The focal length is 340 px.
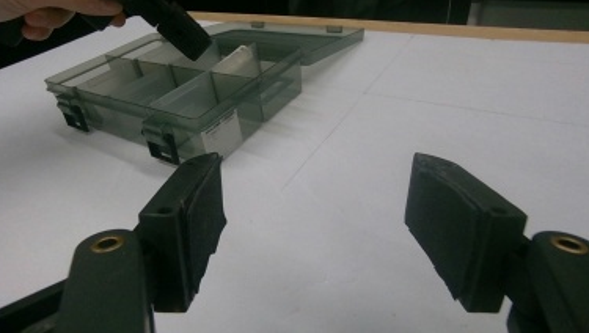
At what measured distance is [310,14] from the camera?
3.668 ft

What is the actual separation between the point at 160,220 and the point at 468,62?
33.4cm

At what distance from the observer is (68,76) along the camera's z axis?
0.313 metres

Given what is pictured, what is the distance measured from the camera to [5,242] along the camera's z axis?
206 millimetres

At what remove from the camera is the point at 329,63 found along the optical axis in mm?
354

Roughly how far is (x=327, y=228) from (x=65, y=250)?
15.2 cm

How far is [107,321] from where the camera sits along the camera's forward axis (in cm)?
5.0

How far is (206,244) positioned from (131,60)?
0.286m

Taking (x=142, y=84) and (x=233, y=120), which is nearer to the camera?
(x=233, y=120)

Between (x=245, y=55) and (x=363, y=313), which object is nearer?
(x=363, y=313)

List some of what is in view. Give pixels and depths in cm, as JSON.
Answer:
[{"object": "box", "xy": [215, 129], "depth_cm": 22.5}]

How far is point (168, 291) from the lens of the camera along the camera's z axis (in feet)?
0.245

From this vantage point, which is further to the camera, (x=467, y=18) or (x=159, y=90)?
(x=467, y=18)

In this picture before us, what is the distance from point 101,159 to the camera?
26.5 centimetres

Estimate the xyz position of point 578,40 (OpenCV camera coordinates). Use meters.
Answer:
(0.276, -0.123, 0.336)

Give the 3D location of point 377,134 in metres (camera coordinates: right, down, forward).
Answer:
(0.060, -0.023, 0.249)

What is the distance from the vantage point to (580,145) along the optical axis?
21.6cm

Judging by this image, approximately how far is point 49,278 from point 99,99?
0.137 m
